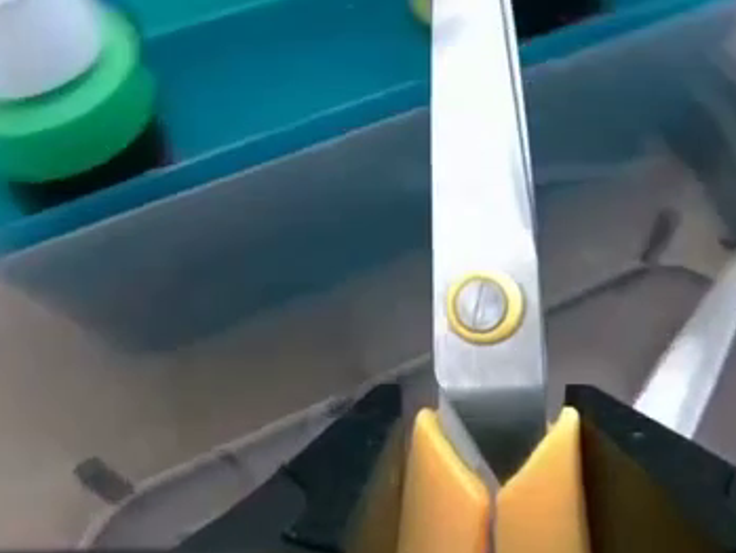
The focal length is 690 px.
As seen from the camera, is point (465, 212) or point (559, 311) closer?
point (465, 212)

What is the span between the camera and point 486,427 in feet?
0.287

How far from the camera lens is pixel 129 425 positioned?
0.498 ft

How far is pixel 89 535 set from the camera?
141mm

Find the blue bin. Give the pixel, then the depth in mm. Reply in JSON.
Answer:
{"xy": [308, 83], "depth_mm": 204}

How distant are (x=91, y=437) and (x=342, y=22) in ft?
0.462

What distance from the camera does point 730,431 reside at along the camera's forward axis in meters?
0.146

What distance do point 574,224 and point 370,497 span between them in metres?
0.122

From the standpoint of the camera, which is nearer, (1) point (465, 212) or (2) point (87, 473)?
(1) point (465, 212)

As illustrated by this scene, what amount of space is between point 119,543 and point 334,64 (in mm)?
141

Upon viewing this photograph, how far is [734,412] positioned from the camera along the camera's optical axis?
0.148 meters

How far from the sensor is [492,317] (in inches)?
3.46

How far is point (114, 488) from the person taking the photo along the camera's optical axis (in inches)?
5.71

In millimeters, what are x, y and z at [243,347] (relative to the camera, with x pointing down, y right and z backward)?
(16, -28, -159)

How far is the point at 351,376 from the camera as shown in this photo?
0.156 m

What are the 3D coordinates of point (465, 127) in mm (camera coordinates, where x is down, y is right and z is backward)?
(-21, 14, -98)

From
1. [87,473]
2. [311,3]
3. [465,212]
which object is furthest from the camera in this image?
[311,3]

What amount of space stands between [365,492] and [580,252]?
0.387ft
